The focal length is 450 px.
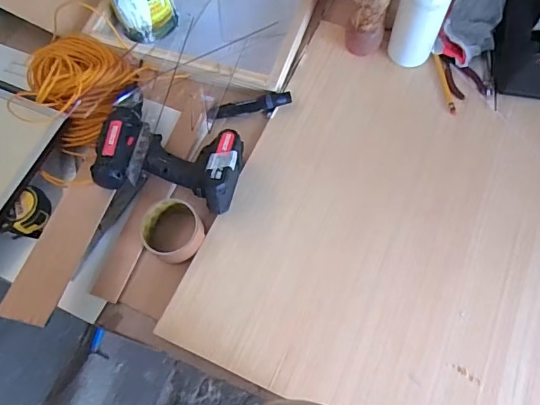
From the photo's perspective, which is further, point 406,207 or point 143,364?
point 143,364

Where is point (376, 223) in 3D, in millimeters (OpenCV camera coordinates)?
(151, 30, 638)

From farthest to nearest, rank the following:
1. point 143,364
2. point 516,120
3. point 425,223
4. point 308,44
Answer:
point 143,364, point 308,44, point 516,120, point 425,223

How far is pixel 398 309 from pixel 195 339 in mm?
264

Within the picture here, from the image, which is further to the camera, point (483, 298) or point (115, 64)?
point (115, 64)

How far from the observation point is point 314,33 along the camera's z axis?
786mm

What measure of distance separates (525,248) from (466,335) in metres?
0.15

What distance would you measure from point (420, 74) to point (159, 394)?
3.599 feet

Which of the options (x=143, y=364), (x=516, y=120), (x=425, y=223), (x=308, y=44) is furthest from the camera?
(x=143, y=364)

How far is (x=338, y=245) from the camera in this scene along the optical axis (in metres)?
0.62

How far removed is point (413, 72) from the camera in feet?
2.42

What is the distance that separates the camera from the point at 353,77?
740 millimetres

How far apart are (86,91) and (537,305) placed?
70.6 cm

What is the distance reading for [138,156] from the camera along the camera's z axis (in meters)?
0.64

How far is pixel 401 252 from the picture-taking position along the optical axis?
0.61m

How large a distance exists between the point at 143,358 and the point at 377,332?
0.94m

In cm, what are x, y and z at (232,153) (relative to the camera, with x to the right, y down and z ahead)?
(-5.1, -6.7, 61.3)

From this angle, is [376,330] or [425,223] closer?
[376,330]

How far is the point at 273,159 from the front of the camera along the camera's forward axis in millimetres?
692

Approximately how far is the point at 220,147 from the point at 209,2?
37.0 centimetres

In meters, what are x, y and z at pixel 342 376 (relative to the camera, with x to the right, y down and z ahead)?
(0.089, 0.215, 0.554)

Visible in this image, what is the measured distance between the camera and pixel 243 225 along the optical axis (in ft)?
2.11

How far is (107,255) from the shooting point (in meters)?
0.66
